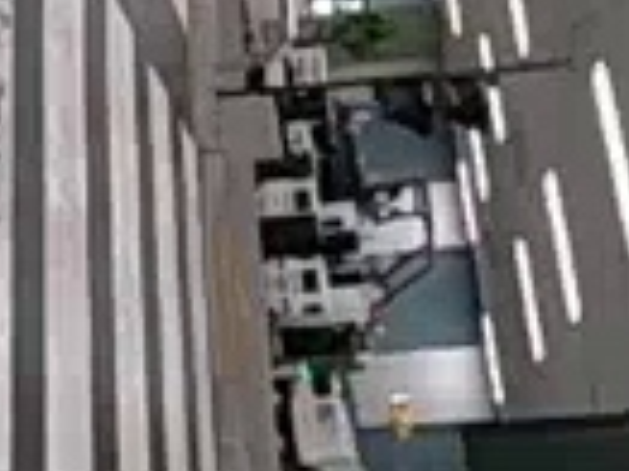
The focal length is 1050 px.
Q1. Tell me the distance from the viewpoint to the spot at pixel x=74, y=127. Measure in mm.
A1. Its depth is about 3986 millimetres.

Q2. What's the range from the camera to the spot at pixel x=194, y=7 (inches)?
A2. Maybe 284.9 inches.

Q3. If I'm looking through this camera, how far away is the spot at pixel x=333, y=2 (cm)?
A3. About 791.4 centimetres from the camera.

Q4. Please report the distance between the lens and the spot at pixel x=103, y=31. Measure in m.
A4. Maybe 4.564 metres.

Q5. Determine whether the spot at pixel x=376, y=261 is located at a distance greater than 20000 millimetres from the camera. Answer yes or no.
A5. no

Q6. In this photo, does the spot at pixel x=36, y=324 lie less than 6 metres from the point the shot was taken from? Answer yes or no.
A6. yes

